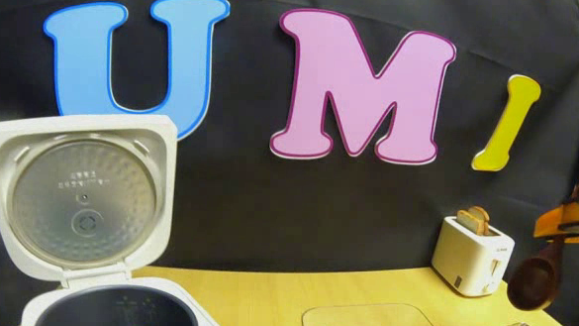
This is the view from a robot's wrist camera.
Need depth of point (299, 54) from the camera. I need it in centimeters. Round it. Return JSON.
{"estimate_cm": 51}
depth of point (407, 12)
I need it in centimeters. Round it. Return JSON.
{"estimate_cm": 51}
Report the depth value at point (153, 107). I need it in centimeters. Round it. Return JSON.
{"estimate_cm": 50}
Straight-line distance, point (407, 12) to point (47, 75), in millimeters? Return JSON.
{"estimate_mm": 666}
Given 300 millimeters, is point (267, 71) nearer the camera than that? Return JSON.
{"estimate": false}
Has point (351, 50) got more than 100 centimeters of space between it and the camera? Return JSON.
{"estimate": false}
